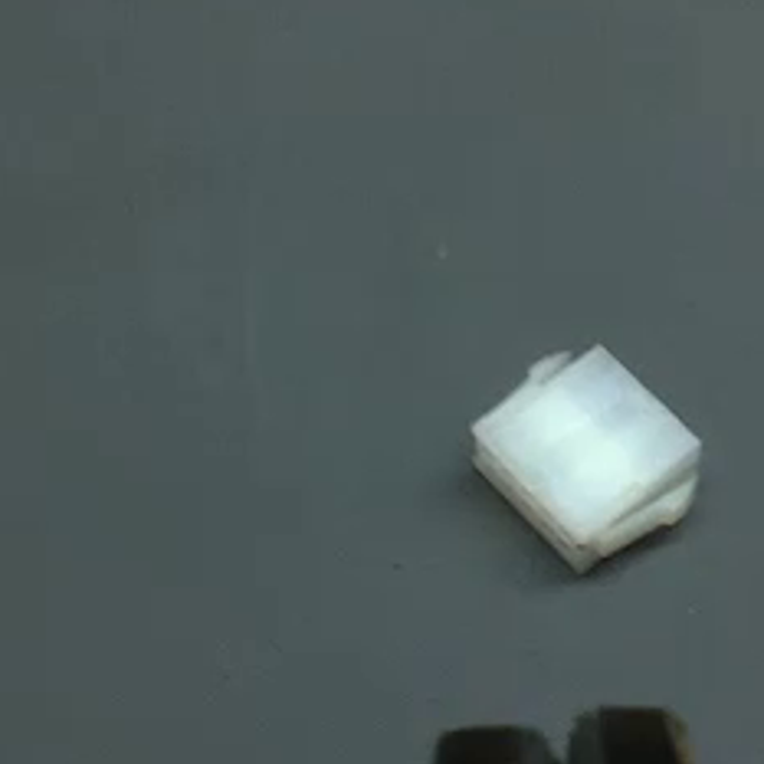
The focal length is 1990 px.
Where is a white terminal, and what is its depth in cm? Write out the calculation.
Position in the image: (578, 447)
Endpoints: (521, 383), (656, 526)
Apparent size = √((656 - 521)² + (526 - 383)²) = 197 px
True size ≈ 2.8 cm
Depth = focal length · true size / apparent size = 1990 · 2.8 / 197 = 28.3 cm
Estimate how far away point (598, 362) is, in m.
0.291
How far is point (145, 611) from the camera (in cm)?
28.4
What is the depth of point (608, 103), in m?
0.331
